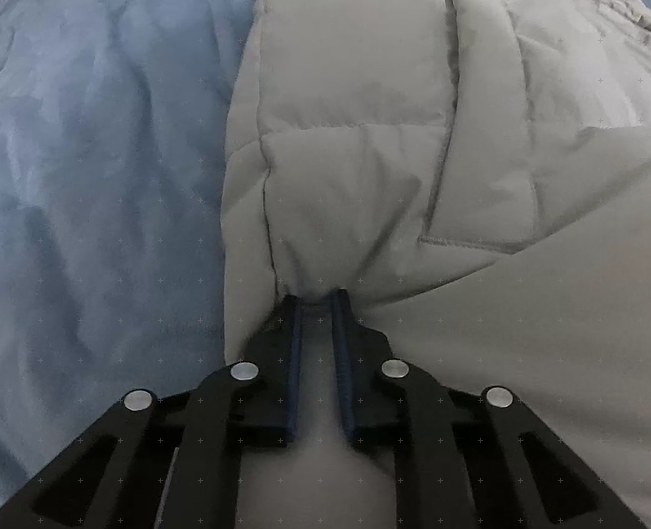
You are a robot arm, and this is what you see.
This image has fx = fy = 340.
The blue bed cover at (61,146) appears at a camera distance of 15.2 cm.
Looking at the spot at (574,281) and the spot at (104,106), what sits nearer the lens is the spot at (574,281).
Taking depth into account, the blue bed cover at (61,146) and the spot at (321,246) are 17.0 cm apart.
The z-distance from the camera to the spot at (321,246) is 12.3 cm.
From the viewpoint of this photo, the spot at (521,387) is 9.6 cm away.
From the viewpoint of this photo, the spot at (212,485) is 4.9 cm away.
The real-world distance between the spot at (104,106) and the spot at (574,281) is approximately 25.3 cm.
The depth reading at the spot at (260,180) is 13.0 cm.
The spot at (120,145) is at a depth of 15.4 cm.
